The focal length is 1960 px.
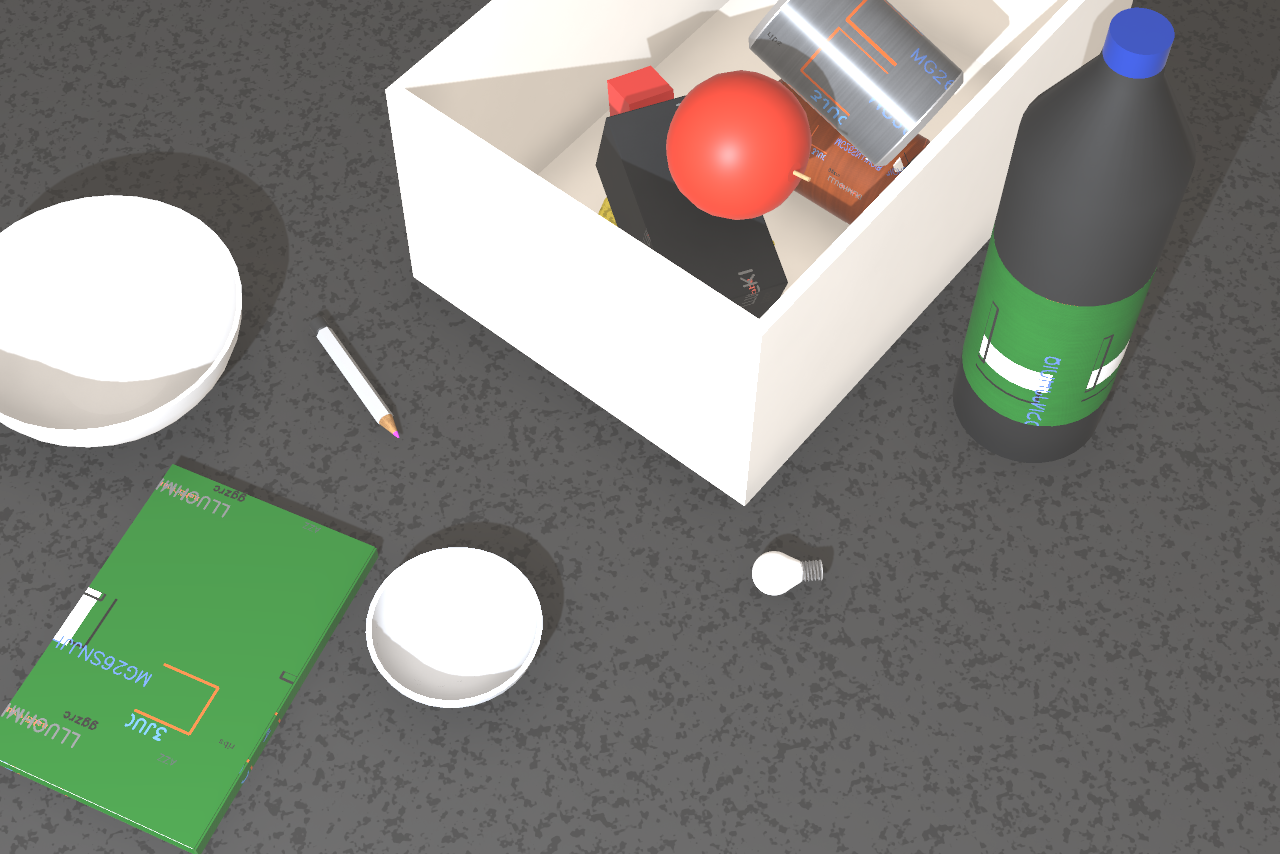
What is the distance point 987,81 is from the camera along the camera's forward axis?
1.304 meters

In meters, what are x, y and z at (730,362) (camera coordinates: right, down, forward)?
(0.047, -0.034, 1.026)

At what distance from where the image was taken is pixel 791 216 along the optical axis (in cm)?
124.1

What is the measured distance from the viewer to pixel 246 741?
1036 mm

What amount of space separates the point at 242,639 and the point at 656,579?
0.231m

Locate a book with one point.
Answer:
(182,658)

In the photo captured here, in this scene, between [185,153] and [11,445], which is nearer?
[11,445]

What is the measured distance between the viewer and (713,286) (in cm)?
109.8

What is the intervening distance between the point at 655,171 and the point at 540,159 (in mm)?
158

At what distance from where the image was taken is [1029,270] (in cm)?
101.1

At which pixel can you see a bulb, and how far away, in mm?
(783, 572), 1080 mm

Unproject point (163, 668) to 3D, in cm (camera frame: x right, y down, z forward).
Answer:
(-25.8, 13.1, 105.9)

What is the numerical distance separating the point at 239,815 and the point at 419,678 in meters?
0.118

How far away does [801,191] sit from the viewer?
4.001ft

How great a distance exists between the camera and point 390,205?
1247 mm

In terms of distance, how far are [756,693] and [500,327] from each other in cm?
27.9

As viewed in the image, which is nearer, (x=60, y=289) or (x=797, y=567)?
(x=797, y=567)

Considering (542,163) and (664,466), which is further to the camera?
(542,163)

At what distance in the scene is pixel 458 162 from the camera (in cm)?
107.5
